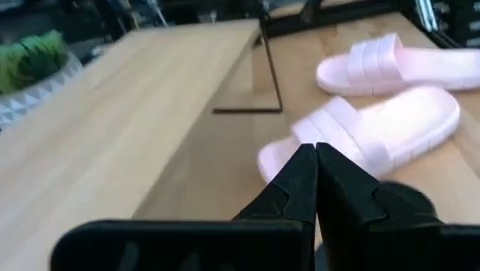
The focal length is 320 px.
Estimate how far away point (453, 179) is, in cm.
34.5
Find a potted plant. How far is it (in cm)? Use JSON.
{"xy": [20, 70], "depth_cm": 43.0}
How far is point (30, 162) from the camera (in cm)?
25.5
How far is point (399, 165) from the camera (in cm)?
36.4
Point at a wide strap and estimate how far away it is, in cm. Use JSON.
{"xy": [373, 66], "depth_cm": 46.2}
